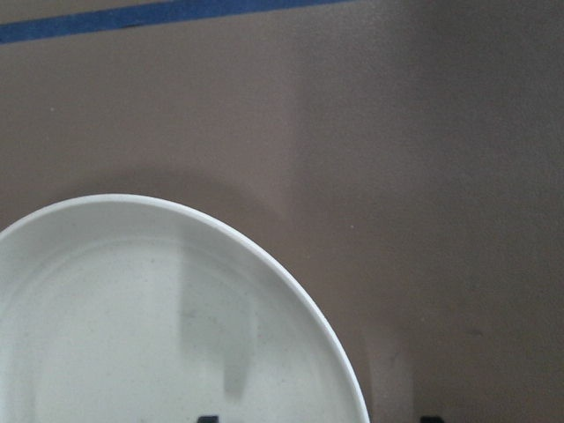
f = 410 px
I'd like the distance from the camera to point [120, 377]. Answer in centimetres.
18.5 centimetres

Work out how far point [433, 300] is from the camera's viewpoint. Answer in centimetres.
16.2 centimetres

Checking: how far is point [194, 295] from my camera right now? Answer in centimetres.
17.7 centimetres

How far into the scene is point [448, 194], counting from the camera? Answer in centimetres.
16.1 centimetres

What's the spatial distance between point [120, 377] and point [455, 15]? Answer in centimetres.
21.0 centimetres

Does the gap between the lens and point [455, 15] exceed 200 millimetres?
no

